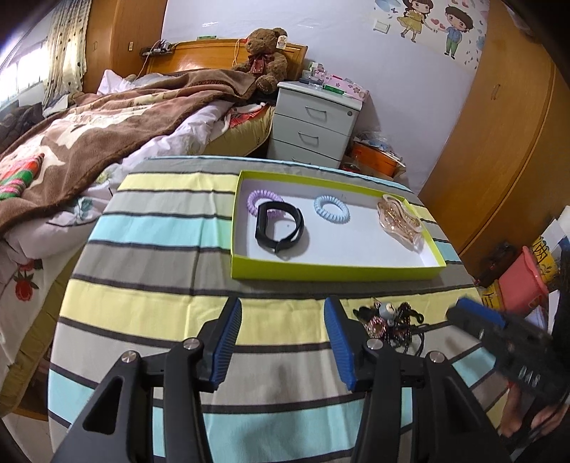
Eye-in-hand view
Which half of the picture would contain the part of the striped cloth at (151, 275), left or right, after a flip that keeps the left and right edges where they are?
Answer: left
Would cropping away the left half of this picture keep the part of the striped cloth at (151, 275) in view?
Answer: no
